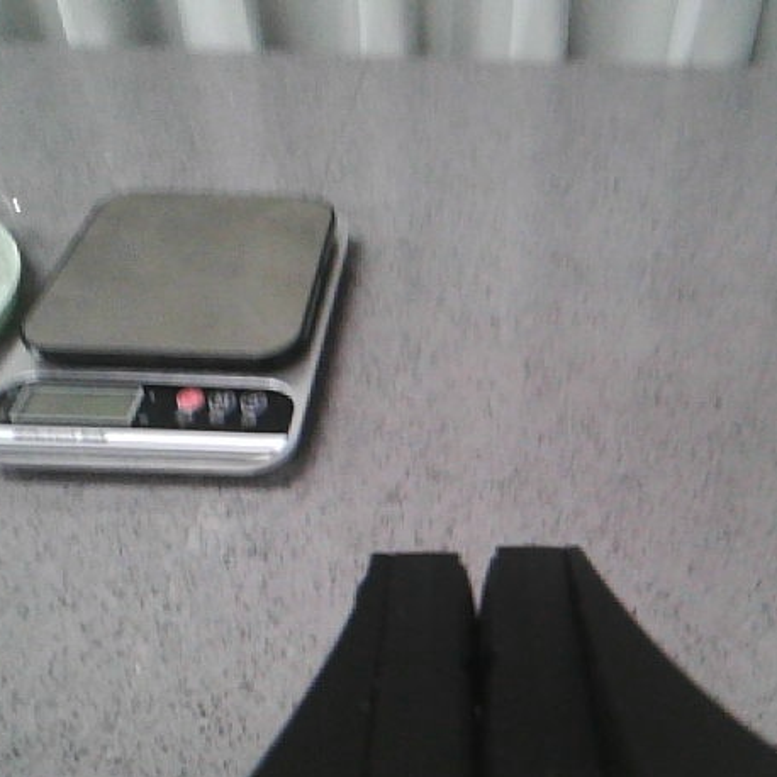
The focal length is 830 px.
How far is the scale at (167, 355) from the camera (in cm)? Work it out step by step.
Real span ≈ 14.2 cm
Edges: (23, 327), (324, 338)
Apparent span = √((324 - 23)² + (338 - 327)²) = 301 px
Depth = focal length × real span / apparent span = 830 × 14.2 / 301 = 39.2 cm
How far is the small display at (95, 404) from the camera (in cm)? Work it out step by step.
Real span ≈ 5.6 cm
Edges: (16, 403), (138, 406)
Apparent span = √((138 - 16)² + (406 - 403)²) = 122 px
Depth = focal length × real span / apparent span = 830 × 5.6 / 122 = 38.1 cm
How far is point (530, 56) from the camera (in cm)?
72.0
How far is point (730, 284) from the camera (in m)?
0.486
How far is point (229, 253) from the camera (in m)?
0.445
